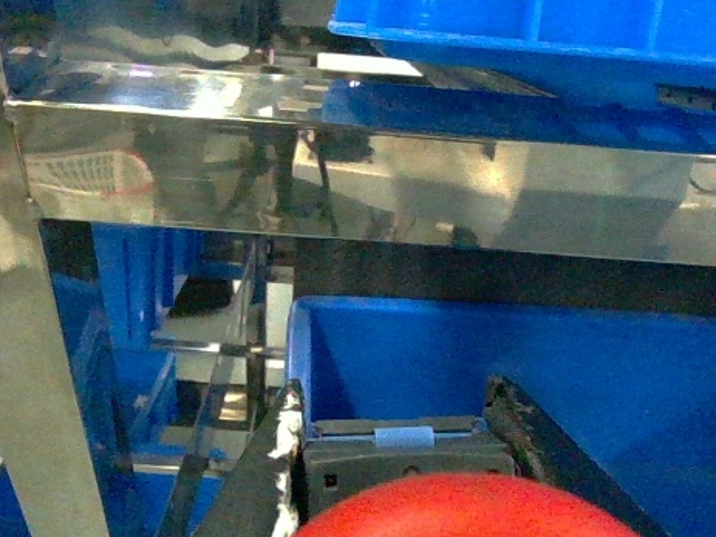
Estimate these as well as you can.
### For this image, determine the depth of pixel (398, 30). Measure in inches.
6.0 in

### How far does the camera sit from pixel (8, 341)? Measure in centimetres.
20.8 cm

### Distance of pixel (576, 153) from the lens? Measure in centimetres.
16.7 cm

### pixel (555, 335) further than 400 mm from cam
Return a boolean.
true

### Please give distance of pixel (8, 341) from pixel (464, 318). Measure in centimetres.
37.4 cm

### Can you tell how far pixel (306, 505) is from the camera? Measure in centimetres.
8.5 cm

